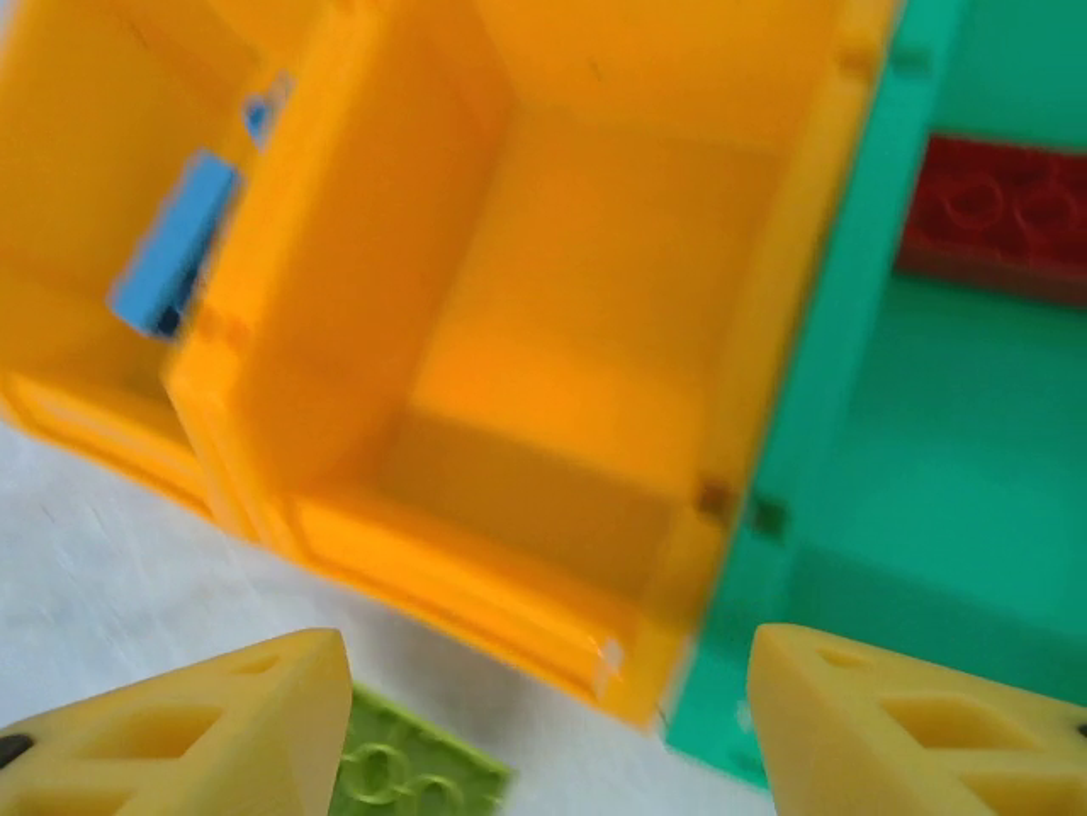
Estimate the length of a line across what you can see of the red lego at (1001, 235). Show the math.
True size: about 3.4 cm
Endpoints: (991, 287), (1019, 149)
Size in the image = sqrt((1019 - 991)^2 + (287 - 149)^2) = 141 px
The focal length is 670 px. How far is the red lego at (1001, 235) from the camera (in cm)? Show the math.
Distance from the camera = focal length * true size / size in the image = 670 * 3.4 / 141 = 16.2 cm
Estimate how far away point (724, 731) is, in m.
0.14
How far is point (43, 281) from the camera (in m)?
0.22
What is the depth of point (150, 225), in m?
0.25
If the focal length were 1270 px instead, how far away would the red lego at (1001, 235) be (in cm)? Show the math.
Distance from the camera = focal length * true size / size in the image = 1270 * 3.4 / 141 = 30.6 cm
